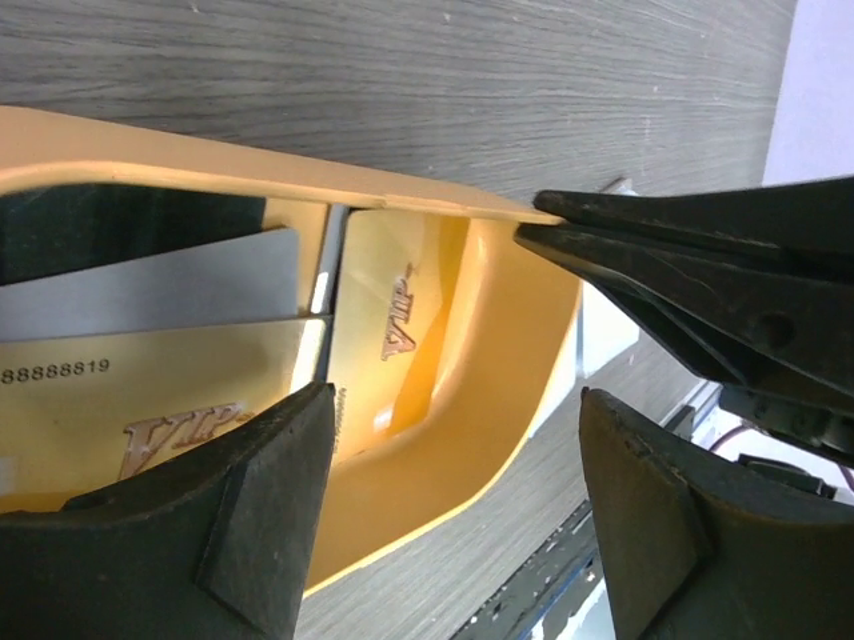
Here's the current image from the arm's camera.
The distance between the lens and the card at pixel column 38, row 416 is 111 millimetres.
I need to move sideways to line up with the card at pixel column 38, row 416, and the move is 81 millimetres left.
